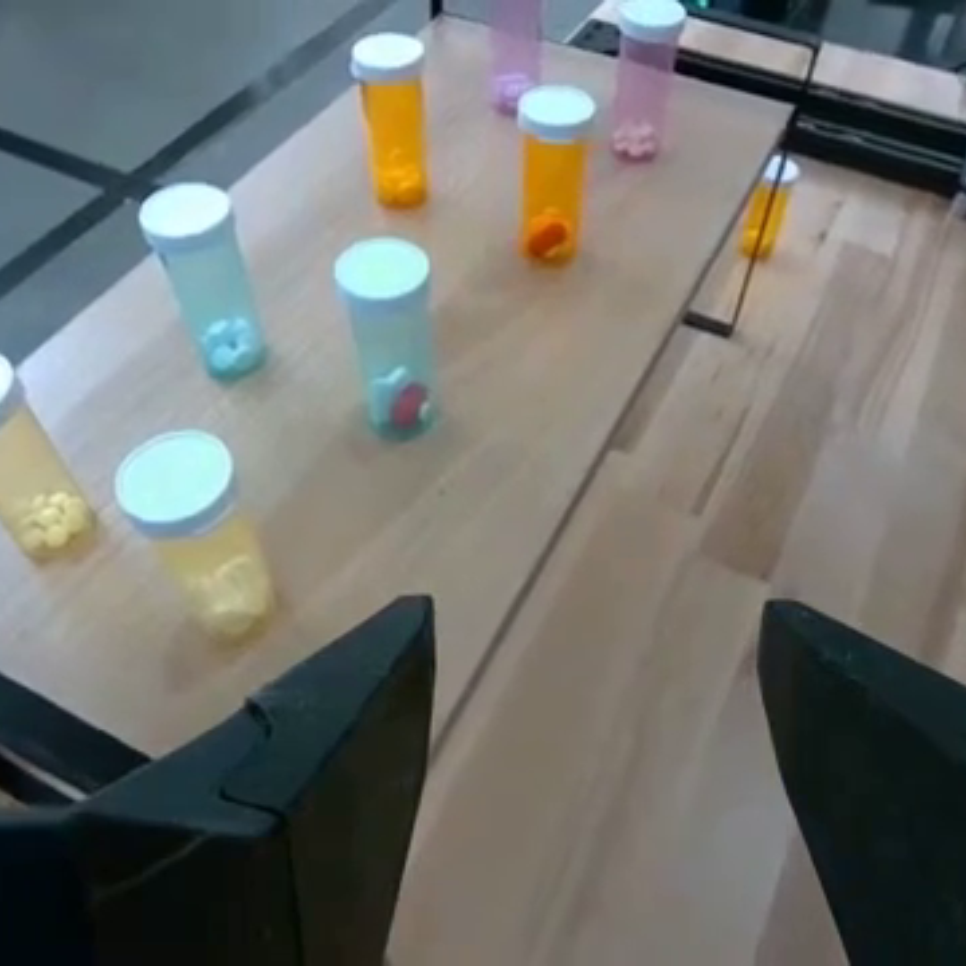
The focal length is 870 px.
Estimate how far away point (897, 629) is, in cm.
41.5
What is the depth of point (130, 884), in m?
0.037
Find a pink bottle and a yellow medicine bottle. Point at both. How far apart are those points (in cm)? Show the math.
Pink bottle: pixel (645, 44), depth ≈ 34.9 cm
Yellow medicine bottle: pixel (556, 108), depth ≈ 29.9 cm
Offset in the image plane ≈ 6.1 cm
Depth offset = 34.9 − 29.9 = 5.0 cm
Total distance = √(offset in the image plane² + depth offset²) = √(6.1² + 5.0²) = 7.9 cm
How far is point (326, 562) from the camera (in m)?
0.257
